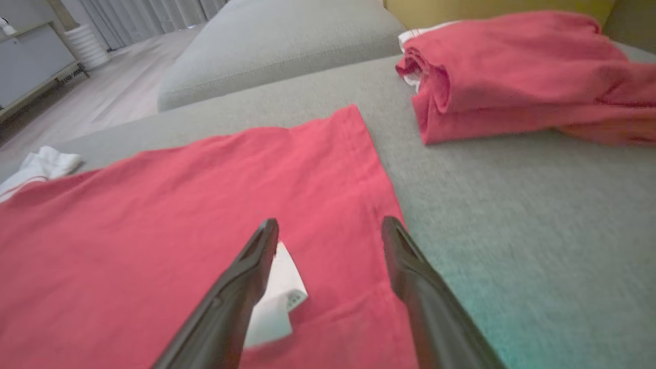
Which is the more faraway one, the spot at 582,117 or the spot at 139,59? The spot at 139,59
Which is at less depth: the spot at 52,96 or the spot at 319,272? The spot at 319,272
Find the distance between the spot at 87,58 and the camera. 2513 mm
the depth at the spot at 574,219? 118 mm
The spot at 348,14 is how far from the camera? 575 mm
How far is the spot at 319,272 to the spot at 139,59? 3172 mm
